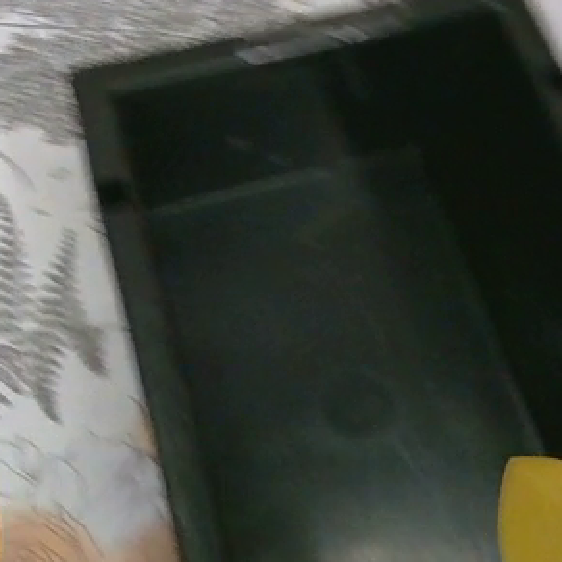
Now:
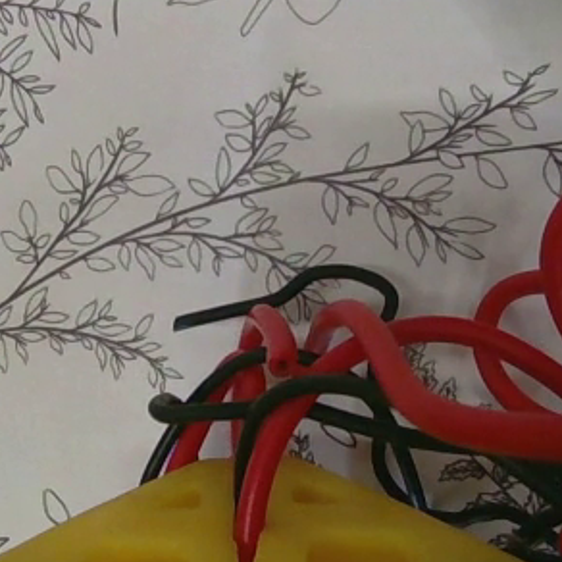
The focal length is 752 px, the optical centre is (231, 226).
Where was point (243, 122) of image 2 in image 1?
out of view
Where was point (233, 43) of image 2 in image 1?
out of view
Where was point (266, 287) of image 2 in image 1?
out of view
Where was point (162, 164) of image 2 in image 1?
out of view
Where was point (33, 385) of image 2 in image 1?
out of view
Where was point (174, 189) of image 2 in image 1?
out of view
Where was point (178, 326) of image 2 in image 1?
out of view
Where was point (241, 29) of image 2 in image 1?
out of view
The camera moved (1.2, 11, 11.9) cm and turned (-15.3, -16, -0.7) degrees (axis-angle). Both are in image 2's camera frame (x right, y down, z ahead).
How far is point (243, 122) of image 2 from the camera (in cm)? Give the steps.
Same point in image 1: out of view, so can't triangulate
Estimated depth ≈ 10.9 cm
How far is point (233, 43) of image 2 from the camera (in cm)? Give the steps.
Same point in image 1: out of view, so can't triangulate
Estimated depth ≈ 11.0 cm
